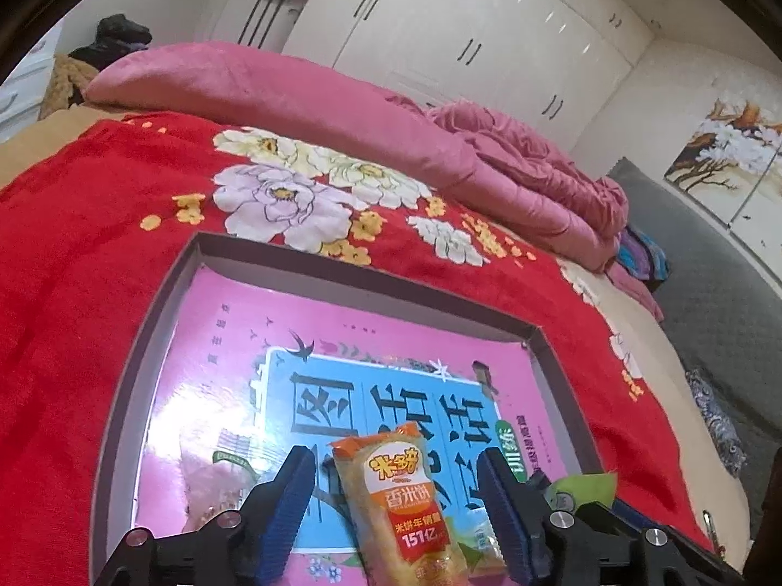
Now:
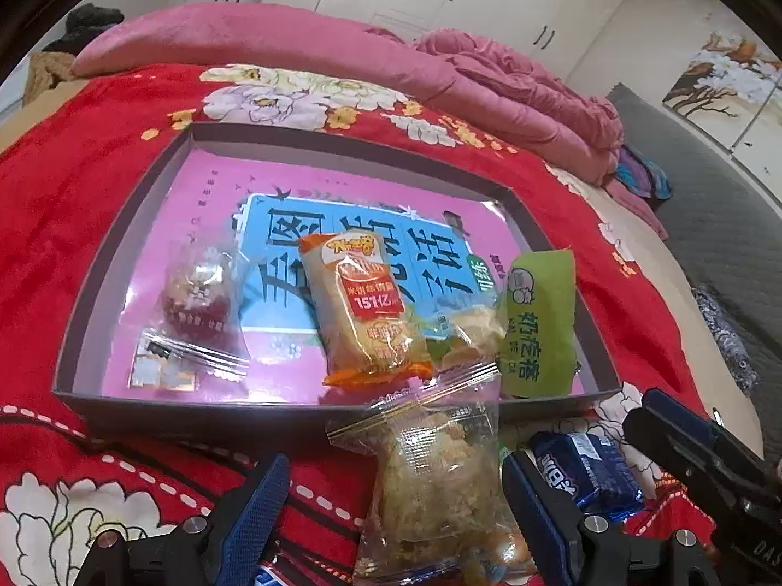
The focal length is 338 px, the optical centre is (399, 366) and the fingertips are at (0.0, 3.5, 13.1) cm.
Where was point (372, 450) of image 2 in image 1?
out of view
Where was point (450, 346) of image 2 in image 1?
[484, 557]
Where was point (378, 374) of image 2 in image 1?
out of view
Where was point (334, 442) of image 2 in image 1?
out of view
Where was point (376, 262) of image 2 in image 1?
[420, 484]
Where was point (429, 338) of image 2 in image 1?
[464, 549]
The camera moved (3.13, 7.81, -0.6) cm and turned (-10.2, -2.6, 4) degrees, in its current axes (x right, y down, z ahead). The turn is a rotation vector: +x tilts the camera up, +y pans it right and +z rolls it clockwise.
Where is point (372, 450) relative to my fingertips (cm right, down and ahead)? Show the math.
Match in image 1: out of view, so can't triangulate
Depth by eye ≈ 11.2 cm
Right of the camera = (x − centre x) × depth / focal length = (372 − 399) × 11.2 / 338 = -0.9 cm
Down from the camera = (y − centre y) × depth / focal length = (450 − 366) × 11.2 / 338 = 2.8 cm
From the fingertips = (right, down, depth) − fingertips = (-0.9, 2.8, 11.2) − (0.0, 3.5, 13.1) = (-0.9, -0.7, -1.9) cm
Would the fingertips close on that exact spot? maybe
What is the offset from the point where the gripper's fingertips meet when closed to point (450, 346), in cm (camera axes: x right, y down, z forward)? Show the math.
Match in image 1: (484, 557)
Lens distortion: too large to triangulate
Depth by eye ≈ 16.8 cm
Right of the camera = (x − centre x) × depth / focal length = (450 − 399) × 16.8 / 338 = 2.5 cm
Down from the camera = (y − centre y) × depth / focal length = (346 − 366) × 16.8 / 338 = -1.0 cm
From the fingertips = (right, down, depth) − fingertips = (2.5, -1.0, 16.8) − (0.0, 3.5, 13.1) = (2.5, -4.5, 3.7) cm
Would the fingertips close on that exact spot? no
